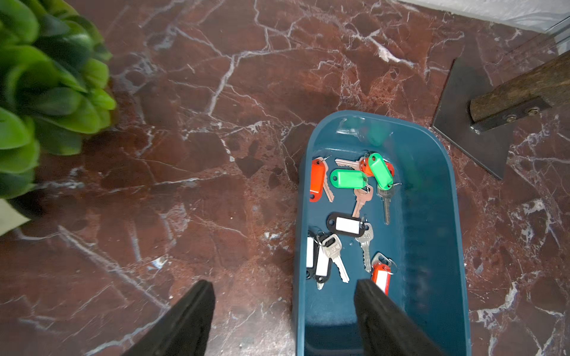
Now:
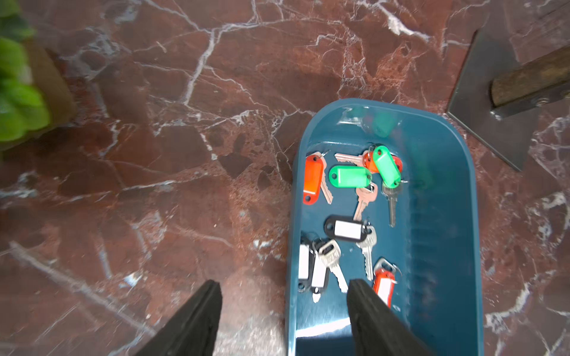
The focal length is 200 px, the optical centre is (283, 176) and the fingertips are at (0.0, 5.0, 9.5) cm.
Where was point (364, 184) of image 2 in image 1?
[361, 186]
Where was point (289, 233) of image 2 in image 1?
[296, 226]
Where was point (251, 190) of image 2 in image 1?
[263, 188]
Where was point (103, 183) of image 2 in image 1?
[138, 179]
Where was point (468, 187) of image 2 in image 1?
[450, 190]
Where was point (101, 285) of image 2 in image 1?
[132, 267]
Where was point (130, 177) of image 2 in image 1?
[161, 174]
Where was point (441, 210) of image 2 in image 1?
[429, 211]
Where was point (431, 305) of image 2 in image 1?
[425, 296]
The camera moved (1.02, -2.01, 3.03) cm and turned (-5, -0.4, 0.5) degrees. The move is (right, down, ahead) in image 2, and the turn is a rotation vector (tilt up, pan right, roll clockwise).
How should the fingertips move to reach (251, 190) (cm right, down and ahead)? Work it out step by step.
In image 1: (263, 188)
Lens distortion: small
Corrected for the turn = (263, 188) rotated by (5, 0.4, -0.5) degrees = (264, 171)
Shift in y = 171 - 190 = -19 px
Pixels from centre = 171 - 176 = -5 px
Depth = (focal length · move down - pixels from centre · move ahead) / shift = (200 · (-2.01) - (-5) · 3.03) / (-19) = (-402 - (-15.15)) / (-19) = -386.85 / (-19) = 20.4 cm
Right of the camera ≈ -3.3 cm
Down from the camera ≈ 1.2 cm
Offset = (right, down, depth) - fingertips = (-3.3, 1.2, 20.4) - (0.0, 5.0, 9.5) = (-3.3, -3.8, 10.9) cm
Would closing now pinch that exact spot? no
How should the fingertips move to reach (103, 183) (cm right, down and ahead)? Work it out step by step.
In image 1: (138, 179)
Lens distortion: small
Corrected for the turn = (138, 179) rotated by (5, 0.4, -0.5) degrees = (140, 163)
Shift in x = 140 - 103 = 37 px
Pixels from centre = 140 - 283 = -143 px
Depth = (focal length · move right - pixels from centre · move ahead) / shift = (200 · 1.02 - (-143) · 3.03) / 37 = (204 - (-433.29)) / 37 = 637.29 / 37 = 17.2 cm
Right of the camera ≈ -15.6 cm
Down from the camera ≈ 0.5 cm
Offset = (right, down, depth) - fingertips = (-15.6, 0.5, 17.2) - (0.0, 5.0, 9.5) = (-15.6, -4.5, 7.7) cm
Would closing now pinch that exact spot? no
